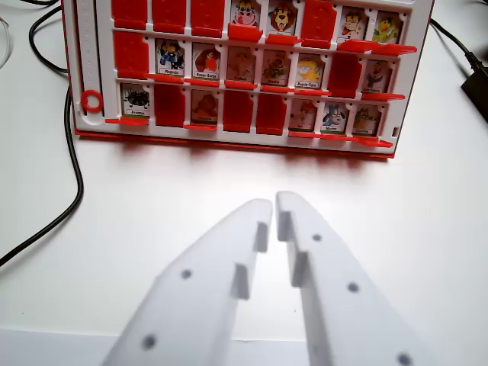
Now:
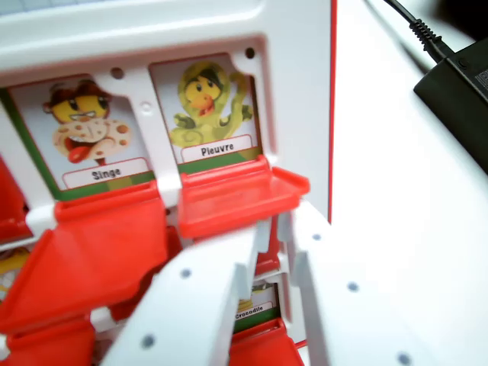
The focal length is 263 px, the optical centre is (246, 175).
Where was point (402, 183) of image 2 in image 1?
[444, 123]
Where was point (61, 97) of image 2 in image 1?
[350, 14]
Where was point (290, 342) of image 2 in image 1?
[380, 141]
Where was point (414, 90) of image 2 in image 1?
[461, 86]
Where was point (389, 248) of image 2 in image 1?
[430, 145]
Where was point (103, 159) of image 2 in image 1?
[350, 36]
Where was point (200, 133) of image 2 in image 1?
[379, 37]
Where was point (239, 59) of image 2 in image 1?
[401, 15]
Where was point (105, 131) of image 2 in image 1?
[355, 27]
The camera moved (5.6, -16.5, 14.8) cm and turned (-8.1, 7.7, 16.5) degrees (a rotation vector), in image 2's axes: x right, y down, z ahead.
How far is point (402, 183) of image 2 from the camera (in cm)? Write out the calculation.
Same point in image 1: (444, 123)
Lens distortion: small
With the camera's turn undone = (444, 123) rotated by (8.1, -7.7, -16.5) degrees = (376, 41)
Shift in y = 41 - 183 = -142 px
Pixels from centre = 41 - 175 = -134 px
Depth = (focal length * move down - pixels from centre * move ahead) / shift = (263 * (-16.5) - (-134) * 14.8) / (-142) = (-4339.5 - (-1983.2)) / (-142) = -2356.3 / (-142) = 16.6 cm
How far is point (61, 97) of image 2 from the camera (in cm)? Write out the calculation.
Same point in image 1: (350, 14)
Lens distortion: small
With the camera's turn undone = (350, 14) rotated by (8.1, -7.7, -16.5) degrees = (262, -56)
Shift in x = 262 - 61 = 201 px
Pixels from centre = 262 - 246 = 16 px
Depth = (focal length * move right - pixels from centre * move ahead) / shift = (263 * 5.6 - 16 * 14.8) / 201 = (1472.8 - 236.8) / 201 = 1236 / 201 = 6.1 cm
